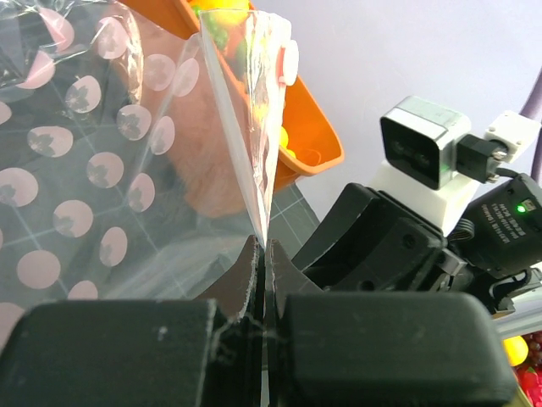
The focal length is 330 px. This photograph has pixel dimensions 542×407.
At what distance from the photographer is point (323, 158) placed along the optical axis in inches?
22.45

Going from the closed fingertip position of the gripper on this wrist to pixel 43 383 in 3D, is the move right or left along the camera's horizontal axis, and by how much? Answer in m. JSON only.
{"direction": "left", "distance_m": 0.017}

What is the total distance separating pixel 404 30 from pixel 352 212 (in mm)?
621

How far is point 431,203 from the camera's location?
0.191 metres

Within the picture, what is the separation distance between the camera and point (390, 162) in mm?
209

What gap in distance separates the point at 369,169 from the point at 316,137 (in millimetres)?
209

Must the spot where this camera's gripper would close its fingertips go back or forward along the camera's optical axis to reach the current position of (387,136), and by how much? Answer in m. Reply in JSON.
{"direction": "forward", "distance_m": 0.045}

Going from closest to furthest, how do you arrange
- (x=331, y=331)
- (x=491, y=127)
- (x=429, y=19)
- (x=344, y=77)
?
1. (x=331, y=331)
2. (x=491, y=127)
3. (x=429, y=19)
4. (x=344, y=77)

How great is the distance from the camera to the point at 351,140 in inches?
29.73

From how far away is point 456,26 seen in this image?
0.625m

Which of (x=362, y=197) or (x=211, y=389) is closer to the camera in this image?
(x=211, y=389)

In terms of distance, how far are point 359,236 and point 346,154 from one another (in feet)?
1.940

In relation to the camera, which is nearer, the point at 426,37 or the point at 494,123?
the point at 494,123

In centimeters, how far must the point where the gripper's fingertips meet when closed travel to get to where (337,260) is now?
7.1

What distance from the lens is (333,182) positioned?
79.6cm

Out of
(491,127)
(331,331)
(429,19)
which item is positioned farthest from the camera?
(429,19)

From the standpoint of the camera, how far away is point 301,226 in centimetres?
69.0

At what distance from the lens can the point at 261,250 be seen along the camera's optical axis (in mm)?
139

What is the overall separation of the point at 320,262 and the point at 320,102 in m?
0.632

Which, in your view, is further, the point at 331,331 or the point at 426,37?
the point at 426,37

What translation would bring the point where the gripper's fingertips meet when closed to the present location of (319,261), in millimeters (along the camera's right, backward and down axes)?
(32, -48, 15)

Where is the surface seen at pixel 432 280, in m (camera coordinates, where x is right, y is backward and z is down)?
(0.088, -0.182, 0.041)

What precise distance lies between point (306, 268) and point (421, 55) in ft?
2.096

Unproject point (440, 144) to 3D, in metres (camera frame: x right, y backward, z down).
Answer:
(0.084, -0.165, -0.030)

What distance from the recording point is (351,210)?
0.666 feet

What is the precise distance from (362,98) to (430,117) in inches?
23.32

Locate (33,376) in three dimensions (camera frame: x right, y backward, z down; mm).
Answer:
(-22, -30, 15)
